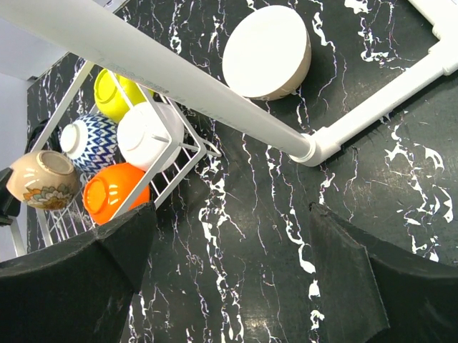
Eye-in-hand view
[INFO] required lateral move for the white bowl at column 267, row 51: right
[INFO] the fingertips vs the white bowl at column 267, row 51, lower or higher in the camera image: lower
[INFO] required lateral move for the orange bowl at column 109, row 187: left
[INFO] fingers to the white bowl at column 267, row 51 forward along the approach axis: 27.8 centimeters
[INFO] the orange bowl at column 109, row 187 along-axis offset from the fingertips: 19.5 centimeters
